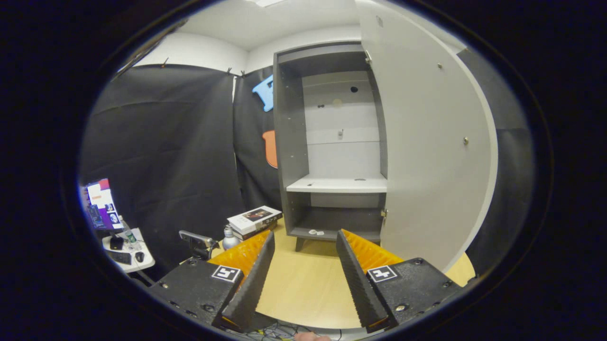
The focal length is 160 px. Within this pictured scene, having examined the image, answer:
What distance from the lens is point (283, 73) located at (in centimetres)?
50.8

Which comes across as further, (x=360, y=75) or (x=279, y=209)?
(x=279, y=209)

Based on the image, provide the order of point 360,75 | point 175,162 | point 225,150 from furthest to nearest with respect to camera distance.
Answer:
point 225,150 → point 175,162 → point 360,75

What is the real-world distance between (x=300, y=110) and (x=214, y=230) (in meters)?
1.14

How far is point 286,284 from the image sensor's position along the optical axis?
403 millimetres

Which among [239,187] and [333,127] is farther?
[239,187]

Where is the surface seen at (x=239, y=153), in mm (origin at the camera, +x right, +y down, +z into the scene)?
(-528, -189, 1151)

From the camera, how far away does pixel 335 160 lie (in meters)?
0.70

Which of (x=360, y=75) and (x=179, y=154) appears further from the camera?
(x=179, y=154)

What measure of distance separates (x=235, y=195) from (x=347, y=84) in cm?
118.7

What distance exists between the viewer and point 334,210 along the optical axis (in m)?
0.74

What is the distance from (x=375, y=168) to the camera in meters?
0.65

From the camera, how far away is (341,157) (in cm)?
69.2

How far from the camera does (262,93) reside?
3.369 ft

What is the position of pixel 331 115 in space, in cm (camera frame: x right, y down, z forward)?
(12.9, -31.4, 67.1)

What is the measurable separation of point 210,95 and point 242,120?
1.296 feet

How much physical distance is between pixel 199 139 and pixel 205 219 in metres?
0.68

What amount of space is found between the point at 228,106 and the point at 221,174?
643mm

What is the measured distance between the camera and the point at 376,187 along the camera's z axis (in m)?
0.43

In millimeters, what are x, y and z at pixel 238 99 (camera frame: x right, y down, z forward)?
(-569, -726, 1082)

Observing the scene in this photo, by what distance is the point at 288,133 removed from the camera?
554 millimetres

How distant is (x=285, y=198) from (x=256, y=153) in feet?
2.25

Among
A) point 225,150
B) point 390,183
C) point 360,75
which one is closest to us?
point 390,183
